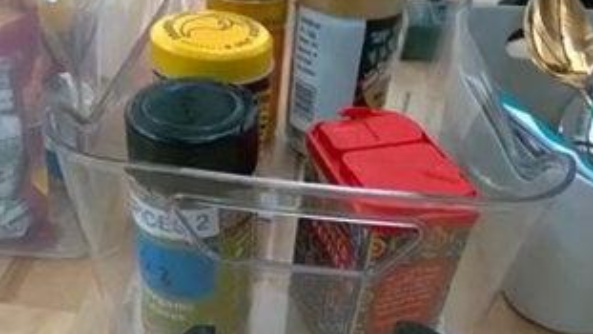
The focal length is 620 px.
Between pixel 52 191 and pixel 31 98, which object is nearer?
pixel 31 98

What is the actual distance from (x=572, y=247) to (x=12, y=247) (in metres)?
0.246

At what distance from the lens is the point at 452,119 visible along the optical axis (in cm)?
36.7

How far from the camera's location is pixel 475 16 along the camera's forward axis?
1.278ft

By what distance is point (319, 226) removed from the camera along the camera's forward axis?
0.641ft

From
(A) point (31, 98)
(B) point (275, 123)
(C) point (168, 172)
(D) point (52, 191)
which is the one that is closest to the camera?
(C) point (168, 172)

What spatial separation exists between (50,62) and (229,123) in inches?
3.35

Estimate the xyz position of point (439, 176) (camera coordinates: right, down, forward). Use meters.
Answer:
(0.049, 0.004, 0.219)

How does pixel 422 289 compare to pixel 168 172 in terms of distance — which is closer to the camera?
pixel 168 172

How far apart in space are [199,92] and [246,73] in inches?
1.44

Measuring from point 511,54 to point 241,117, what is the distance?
25.4 centimetres

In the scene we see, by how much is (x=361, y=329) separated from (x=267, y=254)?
49 mm

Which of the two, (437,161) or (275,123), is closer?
(437,161)

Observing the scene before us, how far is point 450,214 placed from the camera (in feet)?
0.636

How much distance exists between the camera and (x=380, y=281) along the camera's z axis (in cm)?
20.9

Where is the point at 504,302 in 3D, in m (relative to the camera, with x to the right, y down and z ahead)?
(0.095, 0.063, 0.287)

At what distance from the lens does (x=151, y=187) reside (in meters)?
0.185

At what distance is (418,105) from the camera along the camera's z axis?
1.407 ft

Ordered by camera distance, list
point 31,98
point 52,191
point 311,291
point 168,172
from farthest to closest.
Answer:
point 52,191 → point 31,98 → point 311,291 → point 168,172

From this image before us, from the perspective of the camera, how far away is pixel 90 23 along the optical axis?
243 millimetres

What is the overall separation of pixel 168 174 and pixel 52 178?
112 millimetres

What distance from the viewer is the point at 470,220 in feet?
0.644

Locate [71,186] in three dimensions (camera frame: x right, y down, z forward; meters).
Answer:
(-0.074, 0.006, 0.198)
